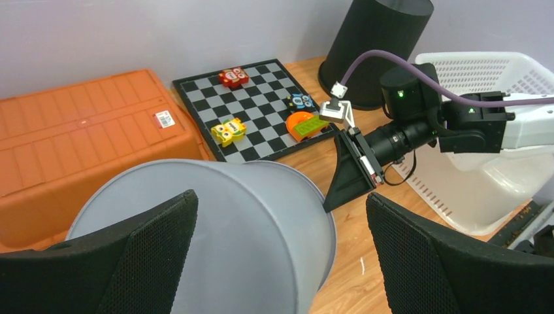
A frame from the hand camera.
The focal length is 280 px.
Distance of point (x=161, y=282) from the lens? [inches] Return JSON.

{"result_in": 4.2}

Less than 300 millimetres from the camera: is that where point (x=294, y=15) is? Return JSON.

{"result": false}

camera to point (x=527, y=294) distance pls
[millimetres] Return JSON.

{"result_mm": 53}

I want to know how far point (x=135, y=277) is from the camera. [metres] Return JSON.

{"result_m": 0.088}

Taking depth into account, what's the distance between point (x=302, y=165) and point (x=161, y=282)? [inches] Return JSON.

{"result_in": 22.0}

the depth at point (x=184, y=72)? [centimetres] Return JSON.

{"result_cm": 70.8}

